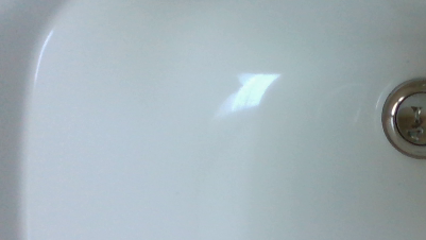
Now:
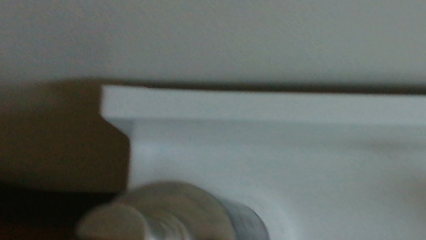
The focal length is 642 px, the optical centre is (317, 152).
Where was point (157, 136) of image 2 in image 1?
out of view
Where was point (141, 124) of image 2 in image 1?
out of view
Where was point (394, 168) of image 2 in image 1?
out of view
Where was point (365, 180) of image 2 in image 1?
out of view
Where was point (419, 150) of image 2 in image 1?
out of view
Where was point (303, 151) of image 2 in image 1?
out of view
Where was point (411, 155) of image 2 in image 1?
out of view
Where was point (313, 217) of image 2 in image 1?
out of view
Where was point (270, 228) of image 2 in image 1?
out of view
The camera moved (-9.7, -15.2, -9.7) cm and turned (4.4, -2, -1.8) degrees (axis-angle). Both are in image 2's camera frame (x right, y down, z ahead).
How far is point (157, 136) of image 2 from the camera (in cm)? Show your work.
Same point in image 1: out of view, so can't triangulate
Depth ≈ 42.0 cm
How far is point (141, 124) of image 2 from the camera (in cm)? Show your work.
Same point in image 1: out of view, so can't triangulate
Depth ≈ 40.1 cm
